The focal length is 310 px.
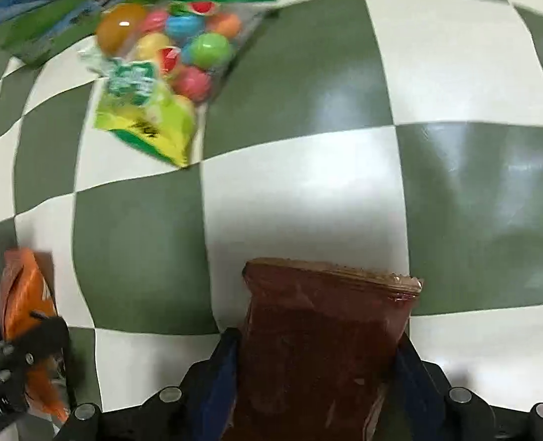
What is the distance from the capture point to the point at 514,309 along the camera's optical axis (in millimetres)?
90

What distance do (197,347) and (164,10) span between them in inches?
7.06

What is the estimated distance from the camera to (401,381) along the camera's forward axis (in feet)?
0.261

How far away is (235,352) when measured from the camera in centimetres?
9.8

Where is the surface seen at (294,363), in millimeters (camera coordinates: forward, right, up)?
(94, 7, -47)

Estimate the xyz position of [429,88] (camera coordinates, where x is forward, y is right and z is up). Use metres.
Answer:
(0.108, 0.063, 0.057)

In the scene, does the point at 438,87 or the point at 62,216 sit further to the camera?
the point at 62,216

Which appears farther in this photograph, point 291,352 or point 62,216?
point 62,216

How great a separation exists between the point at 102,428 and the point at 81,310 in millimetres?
104

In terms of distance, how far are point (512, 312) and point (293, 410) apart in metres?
0.094

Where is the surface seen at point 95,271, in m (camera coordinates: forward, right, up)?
(0.139, -0.091, -0.023)

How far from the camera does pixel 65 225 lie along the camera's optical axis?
5.94 inches

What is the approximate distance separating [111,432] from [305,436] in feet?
0.230

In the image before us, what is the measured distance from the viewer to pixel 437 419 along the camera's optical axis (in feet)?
0.178

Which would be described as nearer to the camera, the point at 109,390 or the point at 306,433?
the point at 306,433

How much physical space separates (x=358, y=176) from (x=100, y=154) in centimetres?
13.6

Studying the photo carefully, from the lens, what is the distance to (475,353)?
0.093 metres

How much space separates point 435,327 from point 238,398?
0.079 meters

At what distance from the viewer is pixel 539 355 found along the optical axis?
0.271ft

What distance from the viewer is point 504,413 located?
5.0 cm

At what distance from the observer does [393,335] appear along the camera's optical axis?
9.0cm
